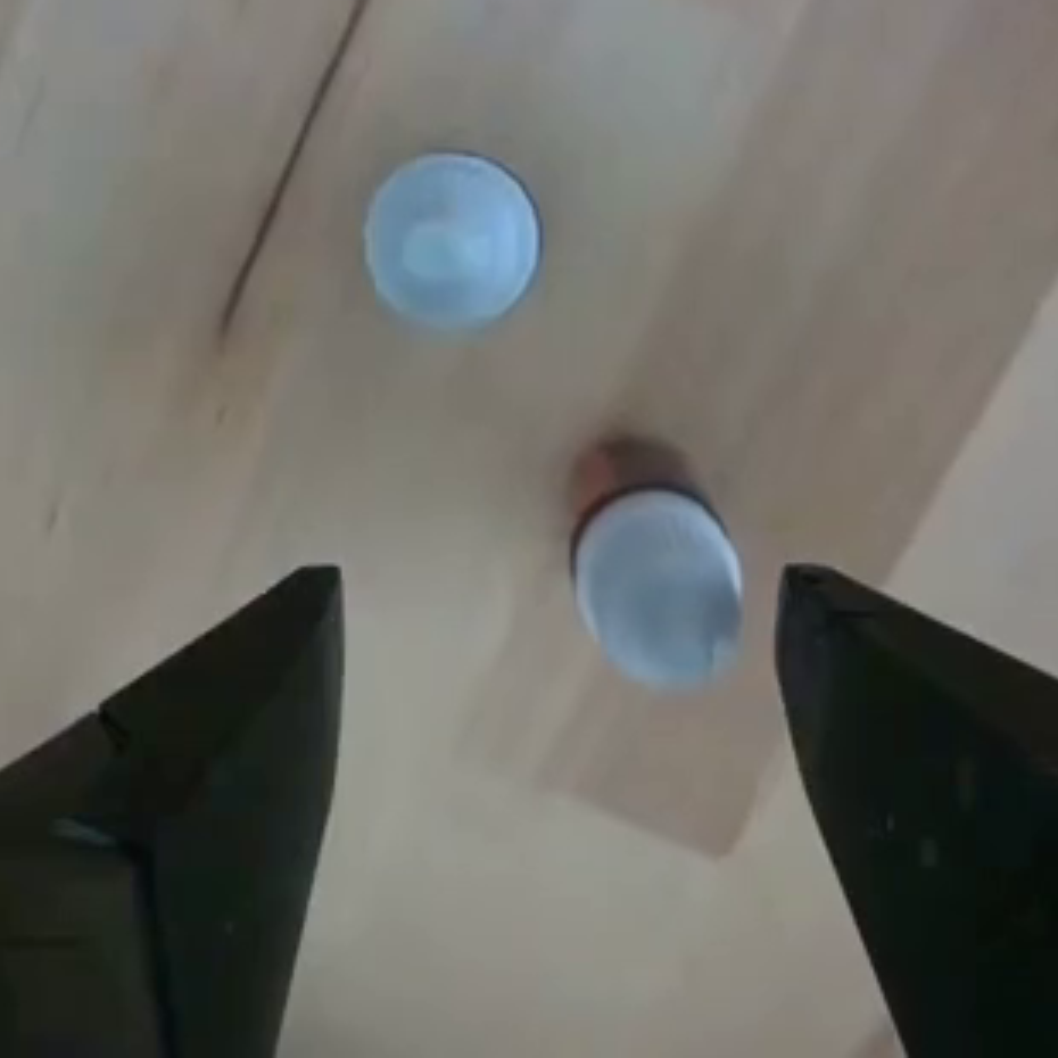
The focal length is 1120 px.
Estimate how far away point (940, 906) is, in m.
0.080
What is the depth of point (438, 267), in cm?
9.7
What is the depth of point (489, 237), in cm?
10.0
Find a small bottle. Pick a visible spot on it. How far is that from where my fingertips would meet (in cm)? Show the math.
Where the fingertips would meet: at (586, 629), depth ≈ 10.9 cm
Small bottle: at (656, 561), depth ≈ 11.3 cm
Forward = object depth − fingertip depth = 11.3 − 10.9 = 0.4 cm
Right of the fingertips ≈ 0.8 cm
Down from the fingertips ≈ -0.6 cm
Distance = √(forward² + right² + down²) = √(0.4² + 0.8² + (-0.6)²) = 1.1 cm
